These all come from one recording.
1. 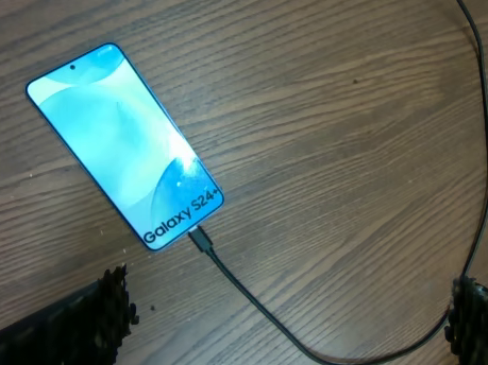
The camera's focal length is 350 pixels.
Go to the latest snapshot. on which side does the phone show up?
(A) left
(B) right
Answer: A
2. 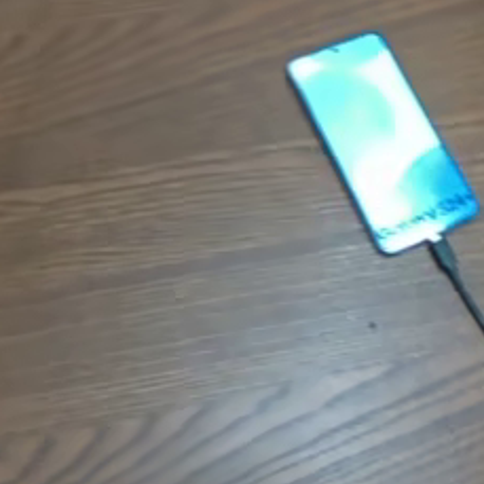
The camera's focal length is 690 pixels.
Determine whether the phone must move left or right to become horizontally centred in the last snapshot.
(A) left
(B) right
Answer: A
